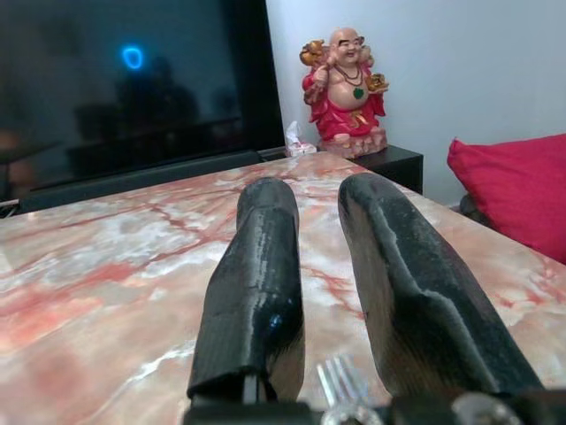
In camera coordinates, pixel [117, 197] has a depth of 70 cm.
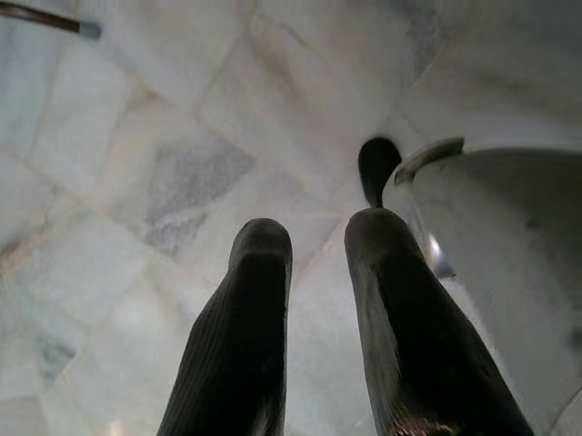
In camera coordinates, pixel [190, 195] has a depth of 67 cm.
